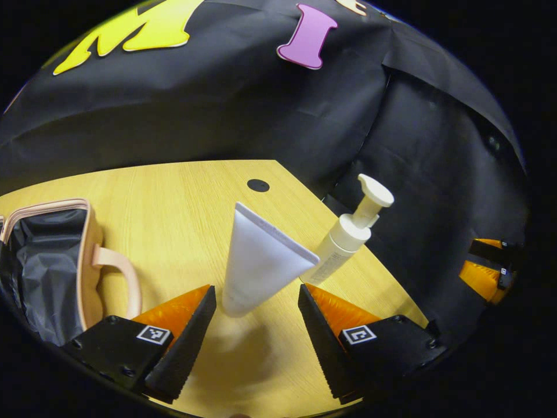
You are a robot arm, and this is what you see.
From the viewpoint of this shot, is the spot at x=187, y=328 under 5.7 inches away?
yes
From where this photo was taken, how far away is the spot at x=169, y=202? Roughly is fine. Spell it out.
eleven inches
How far does the spot at x=367, y=314 lie from the point of view of this shot? Roughly is fine. Spell it out.
three inches
Which one's nearer, the spot at x=178, y=338 or the spot at x=124, y=140?
the spot at x=178, y=338
Tell me how far into the scene the spot at x=261, y=78 sits, measured from the camera. Roughly is fine. Spell it out.
thirteen inches
How far into the scene is the spot at x=390, y=134, counting from the camera? Roughly is fine. Spell it out.
twenty inches
